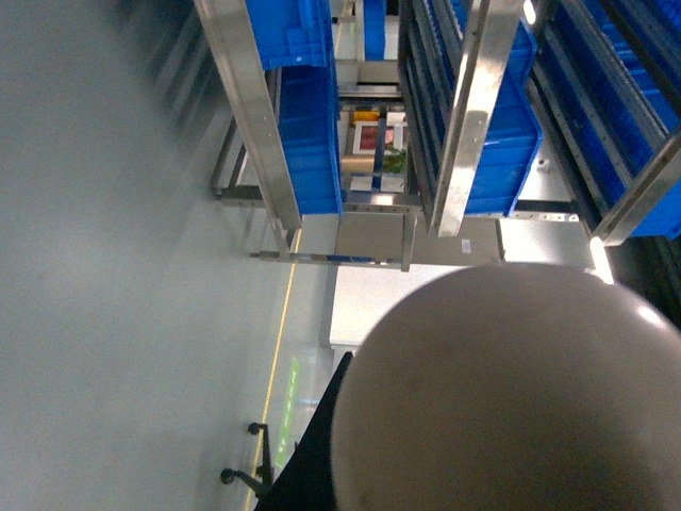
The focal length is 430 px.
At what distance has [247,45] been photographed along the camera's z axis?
0.909 metres

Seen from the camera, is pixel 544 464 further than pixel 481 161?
No

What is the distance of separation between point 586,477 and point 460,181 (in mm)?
1198

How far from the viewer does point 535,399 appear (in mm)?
79

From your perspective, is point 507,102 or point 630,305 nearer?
point 630,305

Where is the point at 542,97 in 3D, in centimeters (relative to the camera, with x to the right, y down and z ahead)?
(77.7, -68.4, 174.1)

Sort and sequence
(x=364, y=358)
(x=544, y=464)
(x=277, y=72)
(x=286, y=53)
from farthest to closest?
(x=277, y=72), (x=286, y=53), (x=364, y=358), (x=544, y=464)

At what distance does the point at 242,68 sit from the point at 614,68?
3.526ft

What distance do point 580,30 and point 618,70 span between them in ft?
0.914

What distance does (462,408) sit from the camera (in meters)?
0.081

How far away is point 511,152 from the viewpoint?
1.144 m

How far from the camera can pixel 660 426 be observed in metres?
0.075

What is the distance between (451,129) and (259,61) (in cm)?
47.6

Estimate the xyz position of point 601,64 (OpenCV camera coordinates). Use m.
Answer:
(0.775, -0.622, 1.322)

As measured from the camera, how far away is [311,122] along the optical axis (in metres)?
1.274

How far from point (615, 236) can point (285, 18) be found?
3.747 ft

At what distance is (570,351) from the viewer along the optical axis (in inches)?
3.26

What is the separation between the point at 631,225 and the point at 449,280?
4.773 feet

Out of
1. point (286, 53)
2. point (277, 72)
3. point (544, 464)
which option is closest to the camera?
point (544, 464)

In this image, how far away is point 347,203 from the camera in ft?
5.164

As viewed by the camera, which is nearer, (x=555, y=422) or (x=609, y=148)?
(x=555, y=422)

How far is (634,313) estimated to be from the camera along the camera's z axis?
3.51 inches

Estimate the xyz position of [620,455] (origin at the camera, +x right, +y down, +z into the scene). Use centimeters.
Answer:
(4.6, 3.3, 7.3)
